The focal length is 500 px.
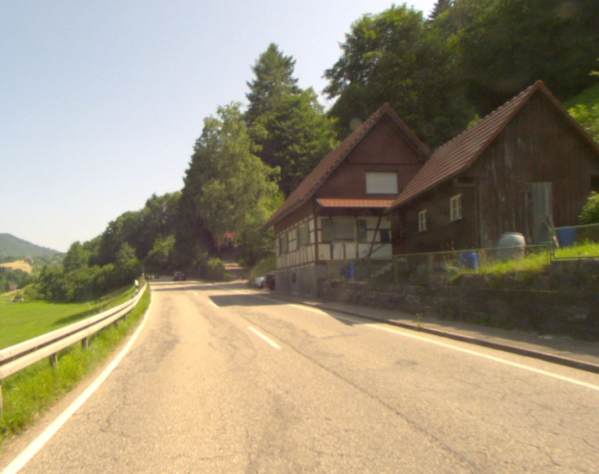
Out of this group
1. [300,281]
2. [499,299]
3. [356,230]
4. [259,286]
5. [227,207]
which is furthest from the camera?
[227,207]

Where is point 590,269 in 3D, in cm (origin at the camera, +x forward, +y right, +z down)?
(981, 503, 62)

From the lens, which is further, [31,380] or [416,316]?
[416,316]

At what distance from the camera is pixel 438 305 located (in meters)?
13.9

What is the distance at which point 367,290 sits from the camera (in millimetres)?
18284

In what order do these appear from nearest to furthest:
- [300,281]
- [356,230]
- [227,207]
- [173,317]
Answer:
1. [173,317]
2. [356,230]
3. [300,281]
4. [227,207]

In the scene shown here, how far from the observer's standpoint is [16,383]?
5249 millimetres

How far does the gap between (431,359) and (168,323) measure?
9.65 m

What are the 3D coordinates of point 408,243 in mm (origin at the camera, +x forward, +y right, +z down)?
(24858, 4892, 381)

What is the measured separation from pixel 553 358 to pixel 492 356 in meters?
1.00

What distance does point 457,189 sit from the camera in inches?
607

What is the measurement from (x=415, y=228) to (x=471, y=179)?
5.02m

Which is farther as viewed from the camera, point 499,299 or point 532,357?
point 499,299

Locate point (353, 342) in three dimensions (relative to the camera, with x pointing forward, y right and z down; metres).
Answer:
(11.27, 1.10, 2.34)

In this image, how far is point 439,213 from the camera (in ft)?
59.2

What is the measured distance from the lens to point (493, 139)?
15101 millimetres

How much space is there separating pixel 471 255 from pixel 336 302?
8189 mm

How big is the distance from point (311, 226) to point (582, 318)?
15.2 meters

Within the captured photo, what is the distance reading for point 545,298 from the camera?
1072 cm

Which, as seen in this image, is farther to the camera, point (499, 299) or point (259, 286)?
point (259, 286)

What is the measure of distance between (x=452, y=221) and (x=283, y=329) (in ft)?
23.0

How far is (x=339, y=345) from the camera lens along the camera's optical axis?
1084 centimetres

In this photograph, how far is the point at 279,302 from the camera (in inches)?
919
